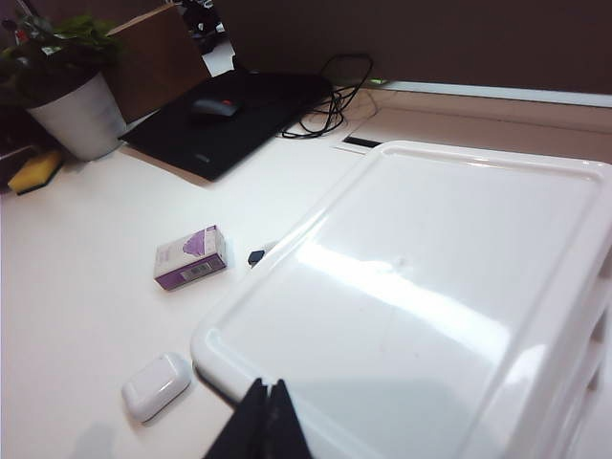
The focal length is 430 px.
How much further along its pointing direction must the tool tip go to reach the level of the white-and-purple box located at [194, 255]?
0.319 meters
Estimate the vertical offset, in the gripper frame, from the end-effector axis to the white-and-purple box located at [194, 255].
down 0.188 meters
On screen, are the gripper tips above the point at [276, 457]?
yes
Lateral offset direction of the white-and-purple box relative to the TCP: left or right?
left
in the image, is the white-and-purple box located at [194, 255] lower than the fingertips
no
